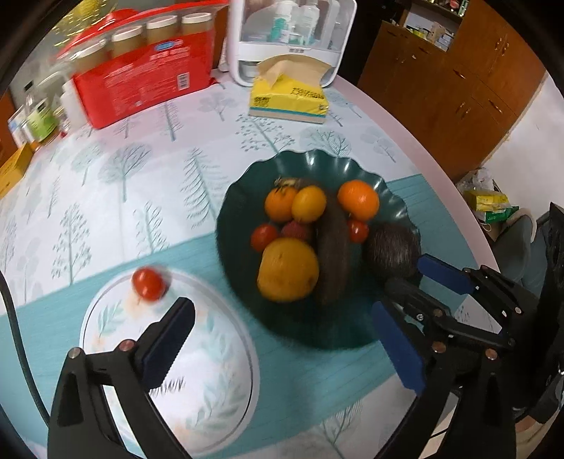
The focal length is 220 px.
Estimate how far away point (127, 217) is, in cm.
21.5
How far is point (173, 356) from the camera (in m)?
0.080
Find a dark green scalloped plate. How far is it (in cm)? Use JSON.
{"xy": [343, 326], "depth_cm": 18.8}
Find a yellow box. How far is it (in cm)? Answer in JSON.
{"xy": [286, 90], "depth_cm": 29.6}
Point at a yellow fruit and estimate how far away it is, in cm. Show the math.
Location: (288, 271)
Endpoints: (282, 302), (296, 239)
Size in the image = √((296 - 282)² + (302 - 239)²) = 65 px
Physical size ≈ 5.3 cm
Distance from the camera = focal length × physical size / size in the image = 220 × 5.3 / 65 = 17.9 cm
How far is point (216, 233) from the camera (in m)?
0.196
